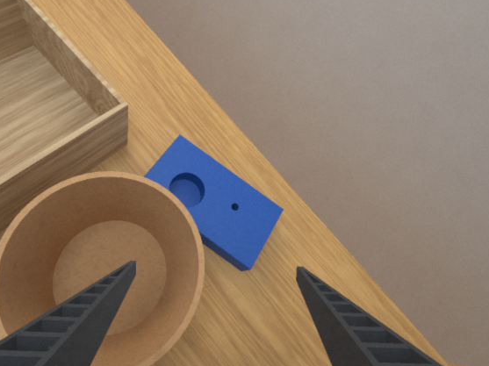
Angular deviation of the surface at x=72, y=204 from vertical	6°
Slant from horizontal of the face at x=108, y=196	84°
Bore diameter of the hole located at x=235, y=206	0.7 cm
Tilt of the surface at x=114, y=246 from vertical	90°
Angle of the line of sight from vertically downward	27°
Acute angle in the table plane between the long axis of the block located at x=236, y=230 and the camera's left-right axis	31°
